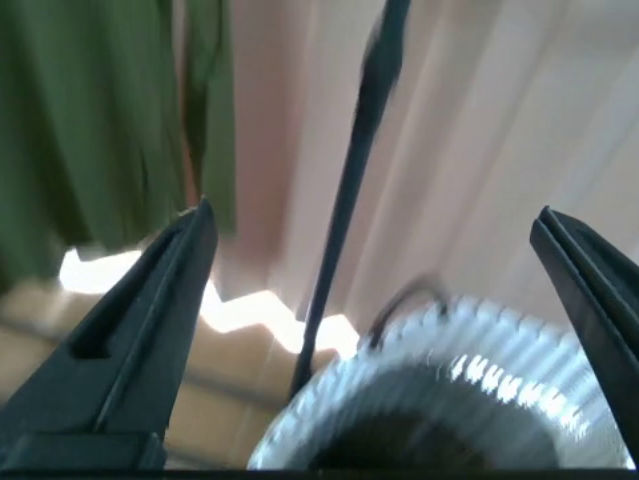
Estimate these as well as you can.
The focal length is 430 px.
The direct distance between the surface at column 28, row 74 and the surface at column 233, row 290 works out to 0.598 metres.
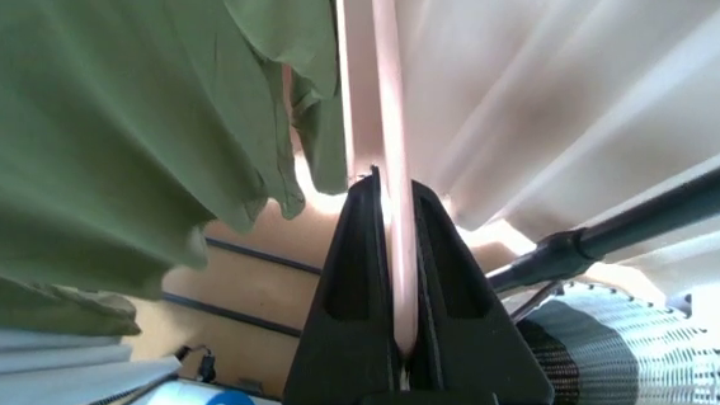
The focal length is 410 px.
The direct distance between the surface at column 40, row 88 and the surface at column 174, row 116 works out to 0.112 metres.
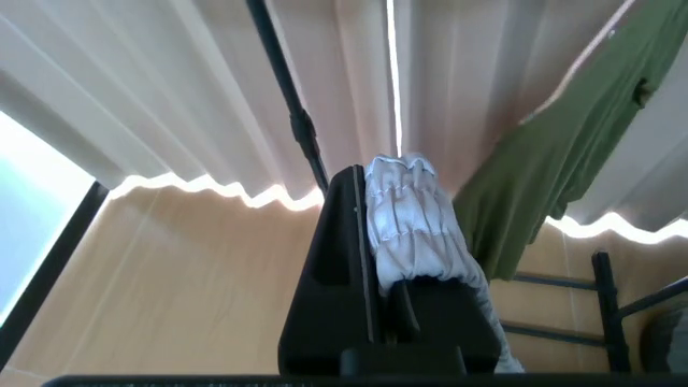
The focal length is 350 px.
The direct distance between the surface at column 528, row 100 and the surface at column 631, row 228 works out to 0.670 metres.
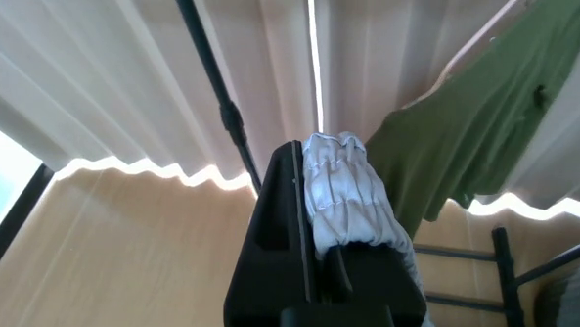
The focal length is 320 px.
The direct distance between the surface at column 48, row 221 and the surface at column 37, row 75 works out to 0.778 metres.
